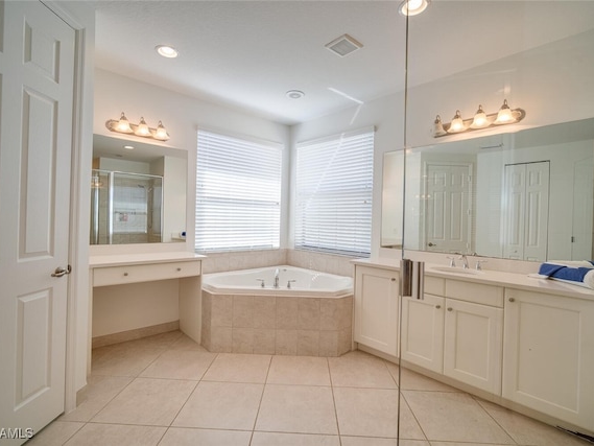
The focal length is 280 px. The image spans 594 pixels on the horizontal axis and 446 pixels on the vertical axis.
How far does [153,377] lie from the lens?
2.11m

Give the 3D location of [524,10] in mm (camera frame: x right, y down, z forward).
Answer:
(1431, -1333, 1749)

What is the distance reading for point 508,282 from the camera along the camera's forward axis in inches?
70.2

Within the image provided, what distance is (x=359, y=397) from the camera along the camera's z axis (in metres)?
1.92

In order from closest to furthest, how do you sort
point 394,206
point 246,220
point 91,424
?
point 91,424, point 394,206, point 246,220

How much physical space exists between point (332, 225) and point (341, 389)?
187 cm

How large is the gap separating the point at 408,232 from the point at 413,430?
1.56 meters

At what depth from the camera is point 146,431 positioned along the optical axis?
61.1 inches

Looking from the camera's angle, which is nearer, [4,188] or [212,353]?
[4,188]

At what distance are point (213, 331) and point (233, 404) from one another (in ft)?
2.76

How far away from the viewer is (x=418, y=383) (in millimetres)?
2125

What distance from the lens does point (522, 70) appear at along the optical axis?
6.75ft

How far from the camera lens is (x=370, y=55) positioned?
2211 millimetres

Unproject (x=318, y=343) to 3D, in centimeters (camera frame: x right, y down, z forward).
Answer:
(20, 109, 251)

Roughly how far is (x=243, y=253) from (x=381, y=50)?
8.36ft

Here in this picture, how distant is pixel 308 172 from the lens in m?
3.70

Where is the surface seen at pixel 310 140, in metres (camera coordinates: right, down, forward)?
(0.18, -1.08, 3.63)

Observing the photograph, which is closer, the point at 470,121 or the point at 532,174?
the point at 532,174

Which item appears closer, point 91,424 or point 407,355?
point 91,424

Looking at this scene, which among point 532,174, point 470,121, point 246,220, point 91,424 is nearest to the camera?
point 91,424

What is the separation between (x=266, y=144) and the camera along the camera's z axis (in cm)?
368

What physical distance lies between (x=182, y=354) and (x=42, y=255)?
1.46 meters

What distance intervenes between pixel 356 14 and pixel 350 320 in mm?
2419
